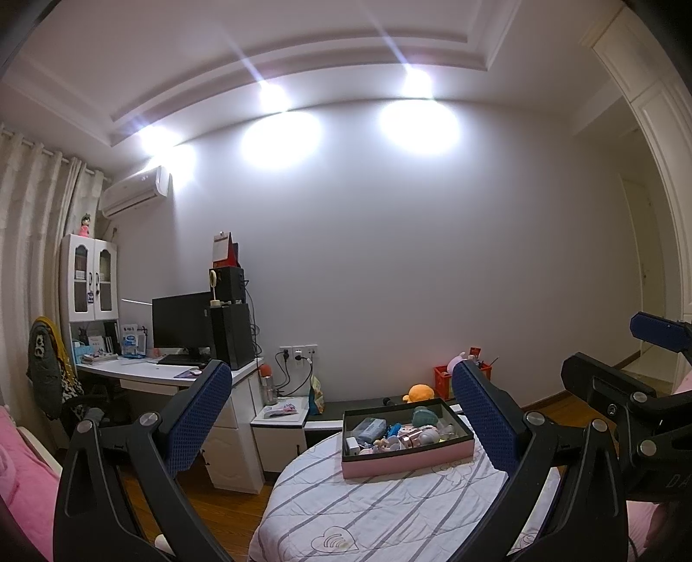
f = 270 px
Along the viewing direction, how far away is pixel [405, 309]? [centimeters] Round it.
~163 cm.
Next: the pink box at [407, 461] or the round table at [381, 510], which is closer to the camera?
The round table.
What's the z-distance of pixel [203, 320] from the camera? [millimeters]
~1534 mm.
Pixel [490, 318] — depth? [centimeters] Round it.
~160 cm.
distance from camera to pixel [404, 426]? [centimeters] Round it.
~63 cm.
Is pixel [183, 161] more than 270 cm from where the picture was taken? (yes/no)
No.
